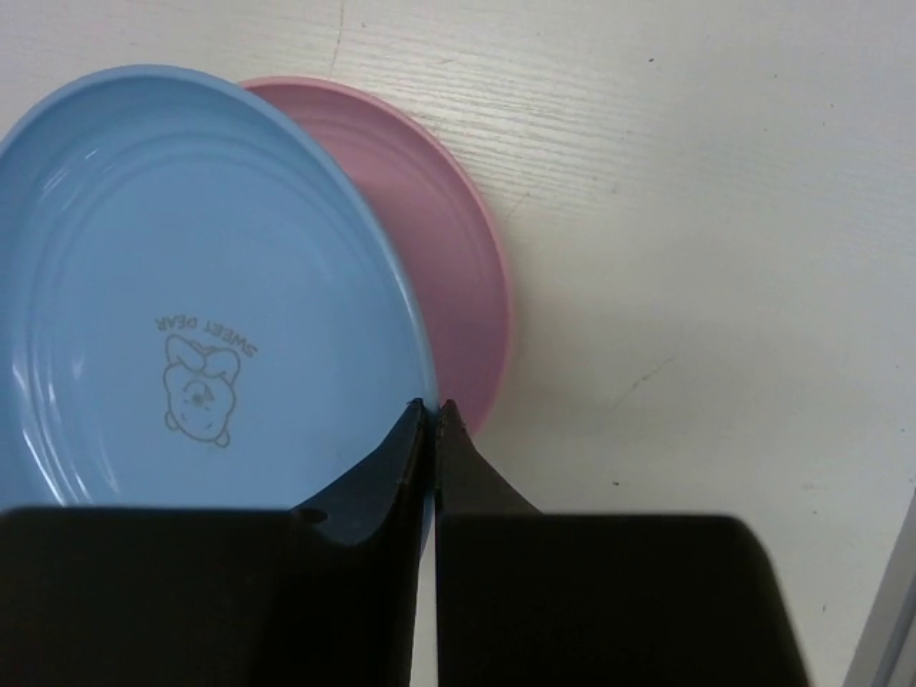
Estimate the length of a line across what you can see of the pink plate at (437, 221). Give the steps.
Real span ~ 14.5 cm
Edges: (323, 80), (506, 366)
Span in pixels = sqrt((506 - 323)**2 + (366 - 80)**2) = 340 px
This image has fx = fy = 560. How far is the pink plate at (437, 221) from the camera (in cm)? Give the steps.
Depth = focal length * real span / span in pixels = 560 * 14.5 / 340 = 23.9 cm
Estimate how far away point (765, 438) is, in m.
0.278
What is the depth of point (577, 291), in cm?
27.3
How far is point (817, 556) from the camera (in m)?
0.288
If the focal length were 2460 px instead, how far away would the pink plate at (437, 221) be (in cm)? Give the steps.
Depth = focal length * real span / span in pixels = 2460 * 14.5 / 340 = 104.9 cm
